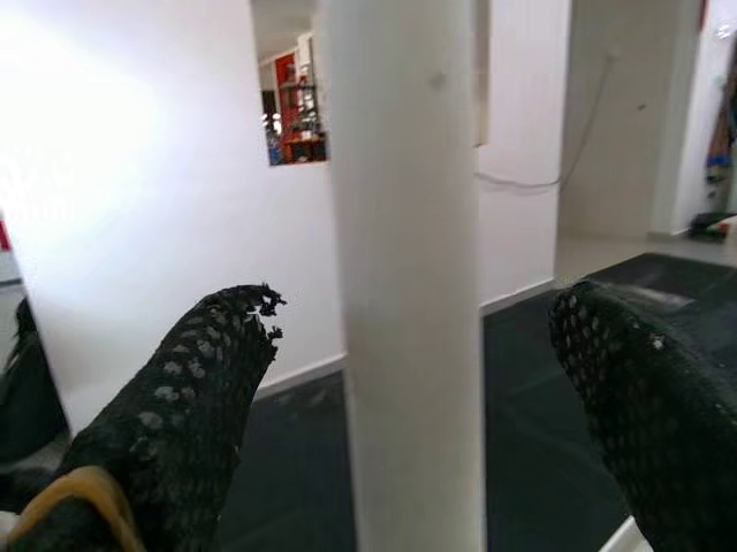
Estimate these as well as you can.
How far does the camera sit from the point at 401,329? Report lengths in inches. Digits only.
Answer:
3.6
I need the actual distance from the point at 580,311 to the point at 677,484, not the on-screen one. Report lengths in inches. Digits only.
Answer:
1.2
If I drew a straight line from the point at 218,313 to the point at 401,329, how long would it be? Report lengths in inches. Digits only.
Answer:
1.4
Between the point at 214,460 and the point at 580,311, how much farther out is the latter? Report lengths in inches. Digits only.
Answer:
0.8
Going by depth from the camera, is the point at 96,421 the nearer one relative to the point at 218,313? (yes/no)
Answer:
Yes.
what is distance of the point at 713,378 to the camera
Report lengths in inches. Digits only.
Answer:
2.6
